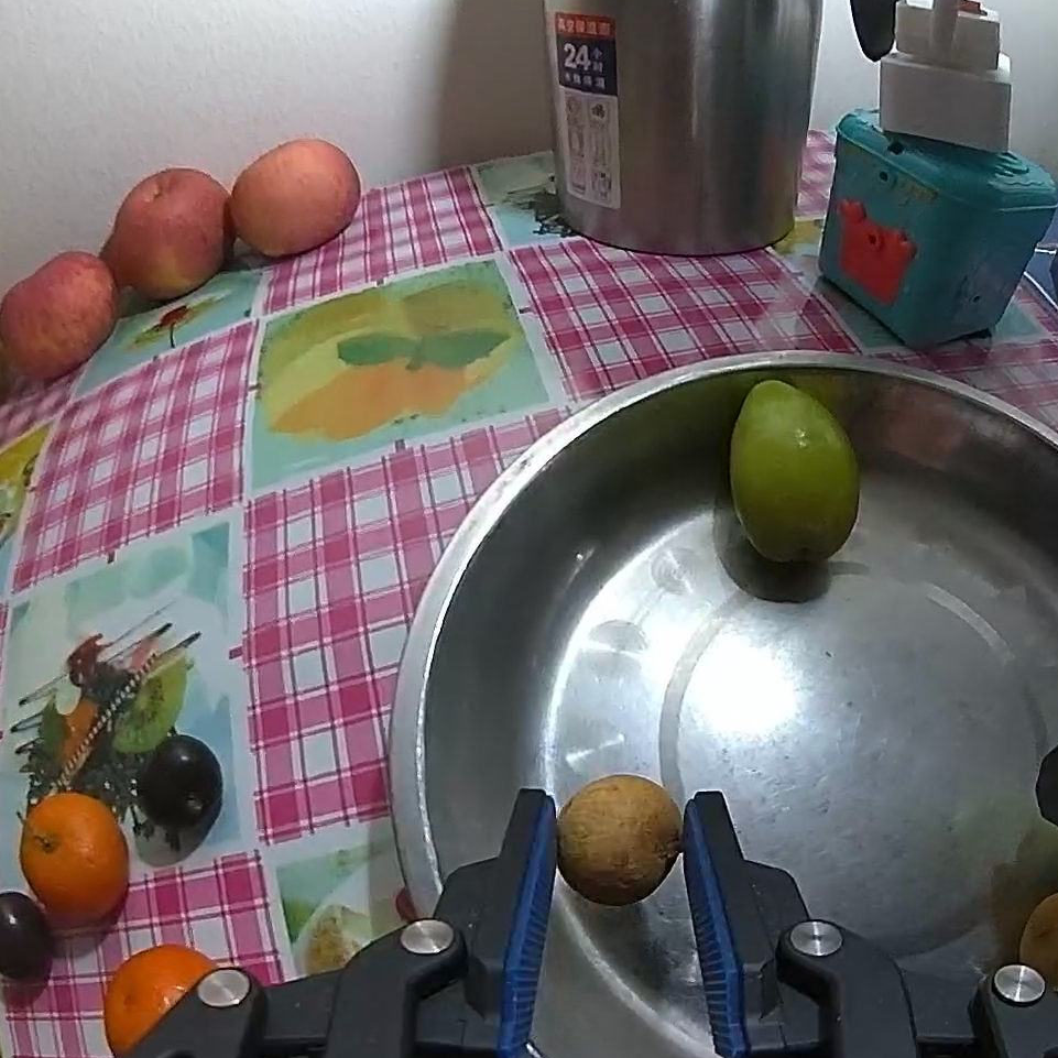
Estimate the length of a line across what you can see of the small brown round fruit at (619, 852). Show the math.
True size ≈ 2.5 cm
Opposite edges: (619, 775), (619, 905)
Size in the image = 905 - 775 = 130 px
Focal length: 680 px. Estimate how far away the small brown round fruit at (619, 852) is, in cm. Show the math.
Depth = focal length * true size / size in the image = 680 * 2.5 / 130 = 13.1 cm
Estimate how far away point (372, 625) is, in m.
0.191
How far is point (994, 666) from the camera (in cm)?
18.0
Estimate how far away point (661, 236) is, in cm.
27.6
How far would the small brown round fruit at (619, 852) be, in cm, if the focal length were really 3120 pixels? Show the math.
Depth = focal length * true size / size in the image = 3120 * 2.5 / 130 = 60.0 cm
